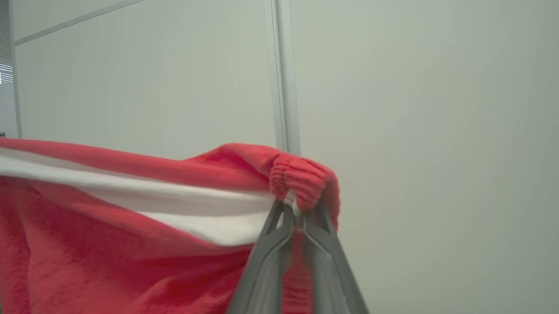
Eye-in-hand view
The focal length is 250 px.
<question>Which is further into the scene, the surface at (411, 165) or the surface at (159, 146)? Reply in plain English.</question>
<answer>Of the surface at (411, 165) and the surface at (159, 146), the one with the larger depth is the surface at (159, 146).</answer>
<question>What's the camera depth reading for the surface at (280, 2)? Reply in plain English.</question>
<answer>Relative to the camera, the surface at (280, 2) sits at a depth of 628 mm.</answer>
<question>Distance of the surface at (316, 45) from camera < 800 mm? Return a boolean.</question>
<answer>True</answer>
